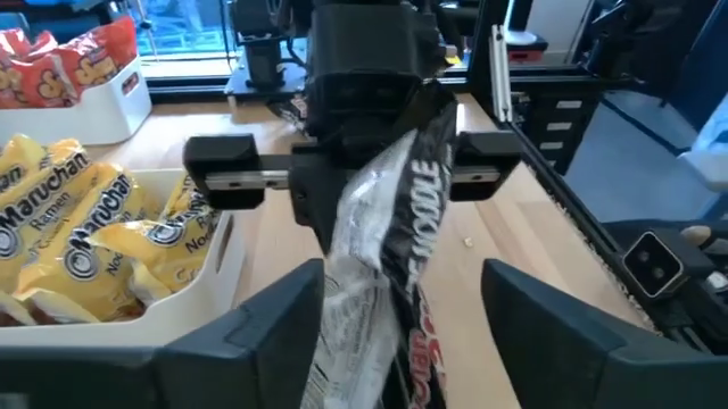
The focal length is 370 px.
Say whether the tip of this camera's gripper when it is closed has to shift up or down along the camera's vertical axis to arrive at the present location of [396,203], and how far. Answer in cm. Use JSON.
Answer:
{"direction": "up", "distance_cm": 2.0}

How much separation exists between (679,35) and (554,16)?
79.6cm

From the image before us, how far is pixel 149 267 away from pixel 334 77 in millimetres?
162

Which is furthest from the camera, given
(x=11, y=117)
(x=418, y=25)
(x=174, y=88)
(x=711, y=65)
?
(x=711, y=65)

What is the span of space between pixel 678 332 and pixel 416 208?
0.977 feet

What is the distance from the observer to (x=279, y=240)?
367 mm

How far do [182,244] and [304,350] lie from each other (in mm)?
183

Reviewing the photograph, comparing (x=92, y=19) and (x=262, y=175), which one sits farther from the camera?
(x=92, y=19)

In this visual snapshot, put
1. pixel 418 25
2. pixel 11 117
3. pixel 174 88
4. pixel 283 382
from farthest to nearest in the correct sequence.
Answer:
1. pixel 174 88
2. pixel 11 117
3. pixel 418 25
4. pixel 283 382

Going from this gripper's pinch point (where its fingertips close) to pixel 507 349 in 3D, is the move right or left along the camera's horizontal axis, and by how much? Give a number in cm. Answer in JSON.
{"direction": "right", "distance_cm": 2.4}

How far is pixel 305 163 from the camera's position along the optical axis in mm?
191

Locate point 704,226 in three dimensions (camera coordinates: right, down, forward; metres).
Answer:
(0.335, 0.018, 0.362)

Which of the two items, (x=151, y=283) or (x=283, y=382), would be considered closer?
(x=283, y=382)

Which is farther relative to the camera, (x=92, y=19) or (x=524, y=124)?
(x=92, y=19)

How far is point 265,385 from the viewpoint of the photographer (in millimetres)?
64

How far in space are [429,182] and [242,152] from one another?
0.340ft

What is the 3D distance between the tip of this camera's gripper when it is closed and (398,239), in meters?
0.014

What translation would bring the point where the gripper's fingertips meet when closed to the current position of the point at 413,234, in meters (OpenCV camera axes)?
(0.005, -0.010, 0.012)

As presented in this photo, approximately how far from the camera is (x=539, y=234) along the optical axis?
0.379 metres

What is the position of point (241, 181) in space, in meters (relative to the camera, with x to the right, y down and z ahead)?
(-0.070, -0.015, 0.205)

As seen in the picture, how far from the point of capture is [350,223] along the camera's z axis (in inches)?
5.17

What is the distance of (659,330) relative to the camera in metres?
0.298

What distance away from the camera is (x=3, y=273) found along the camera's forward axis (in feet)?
0.719

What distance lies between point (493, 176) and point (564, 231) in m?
0.210

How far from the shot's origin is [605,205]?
174.6 centimetres

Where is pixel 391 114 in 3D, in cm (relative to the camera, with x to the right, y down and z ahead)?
(1.3, -4.8, 19.0)

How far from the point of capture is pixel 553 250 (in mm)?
362
